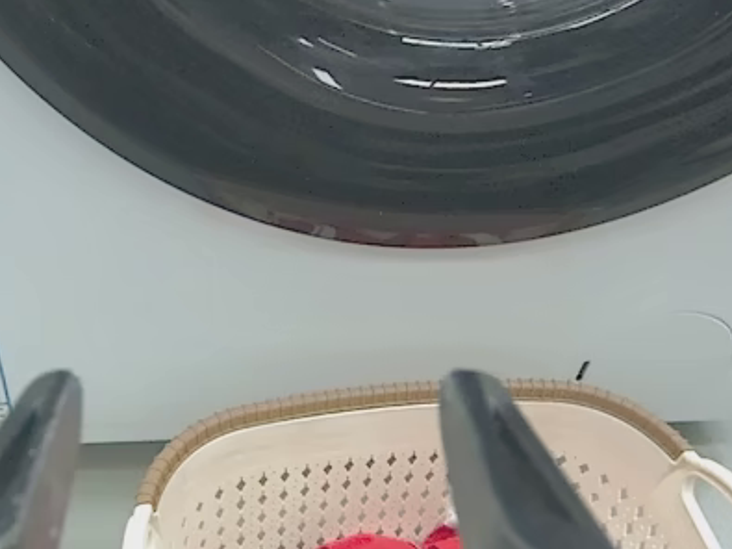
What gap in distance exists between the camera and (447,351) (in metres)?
0.570

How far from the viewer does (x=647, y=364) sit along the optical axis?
61.3cm

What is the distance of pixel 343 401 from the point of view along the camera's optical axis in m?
0.489

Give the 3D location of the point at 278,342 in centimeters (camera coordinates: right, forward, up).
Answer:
(-5.3, 53.9, -4.1)

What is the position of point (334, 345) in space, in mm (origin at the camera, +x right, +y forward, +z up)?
(-20, 550, -44)

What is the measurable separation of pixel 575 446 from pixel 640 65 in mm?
202

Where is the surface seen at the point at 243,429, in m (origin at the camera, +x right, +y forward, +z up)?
(-0.065, 0.470, -0.082)

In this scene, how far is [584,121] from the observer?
18.09 inches

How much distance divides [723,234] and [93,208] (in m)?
0.355

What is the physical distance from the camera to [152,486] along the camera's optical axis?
1.408 ft

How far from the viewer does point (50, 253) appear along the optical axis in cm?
46.9

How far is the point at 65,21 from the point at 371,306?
0.787 ft

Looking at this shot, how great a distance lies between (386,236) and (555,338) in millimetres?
164

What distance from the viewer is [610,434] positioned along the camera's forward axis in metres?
0.510

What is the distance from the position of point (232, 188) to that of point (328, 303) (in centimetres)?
11.8

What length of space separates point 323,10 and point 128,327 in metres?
0.209

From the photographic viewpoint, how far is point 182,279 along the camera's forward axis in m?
0.495

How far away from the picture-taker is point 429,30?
1.430 feet
